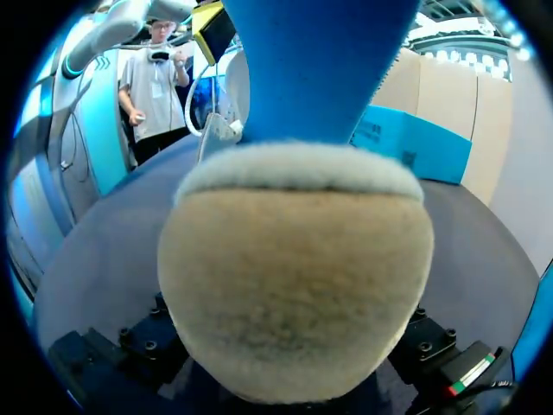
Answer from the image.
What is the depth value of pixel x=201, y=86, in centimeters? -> The camera is 151.5 cm from pixel x=201, y=86.
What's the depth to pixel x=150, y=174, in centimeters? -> Close to 32.4 cm.
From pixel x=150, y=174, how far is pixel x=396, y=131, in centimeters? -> ~54.7 cm
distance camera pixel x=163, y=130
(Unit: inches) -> Looks like 35.3 in.
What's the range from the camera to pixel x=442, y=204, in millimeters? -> Its depth is about 256 mm.
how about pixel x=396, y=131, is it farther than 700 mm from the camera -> no
